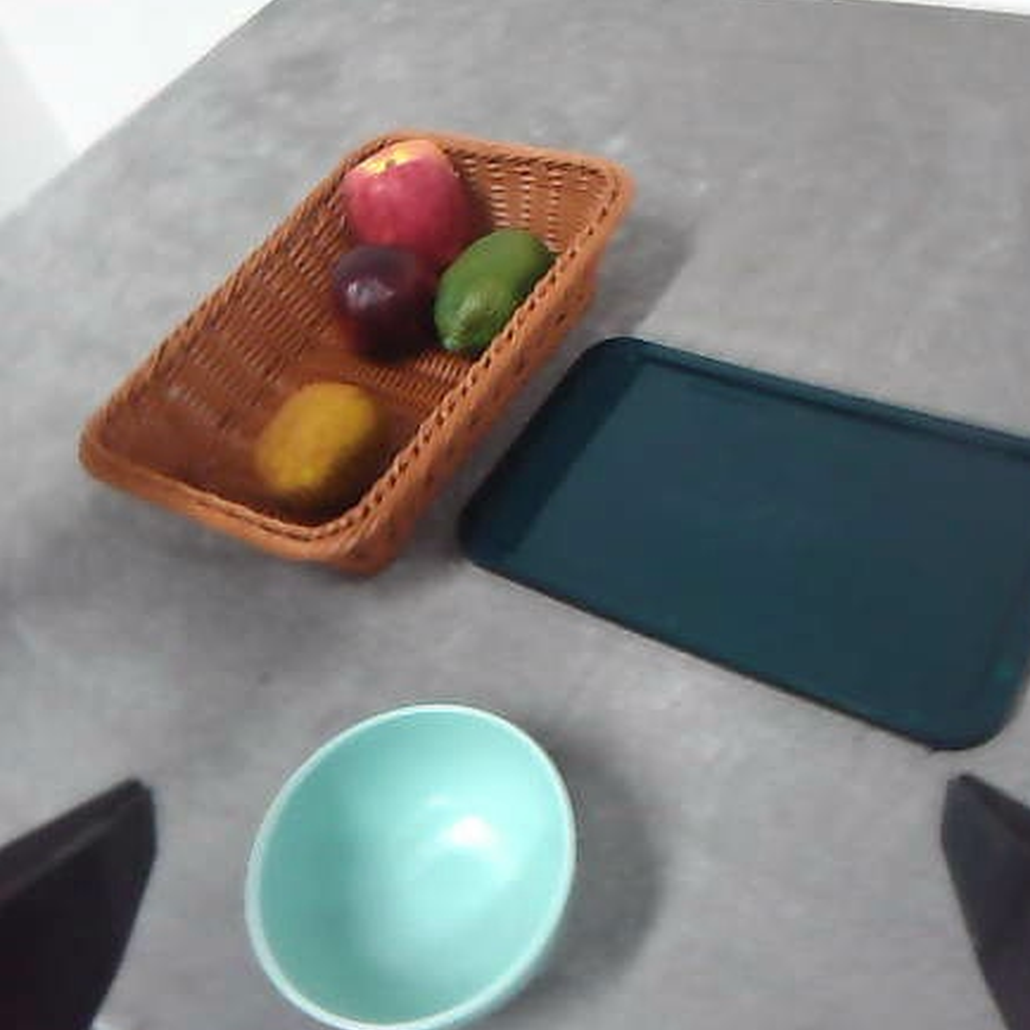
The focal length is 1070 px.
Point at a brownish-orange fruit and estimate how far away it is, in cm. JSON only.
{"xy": [323, 442], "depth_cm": 50.2}
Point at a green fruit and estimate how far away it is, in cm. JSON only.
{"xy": [490, 285], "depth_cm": 55.5}
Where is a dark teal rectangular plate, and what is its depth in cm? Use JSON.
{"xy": [789, 530], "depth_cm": 49.2}
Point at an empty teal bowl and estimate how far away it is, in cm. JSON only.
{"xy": [411, 869], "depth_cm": 43.0}
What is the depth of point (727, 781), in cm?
43.1
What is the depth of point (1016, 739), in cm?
41.6
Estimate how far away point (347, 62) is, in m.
0.849
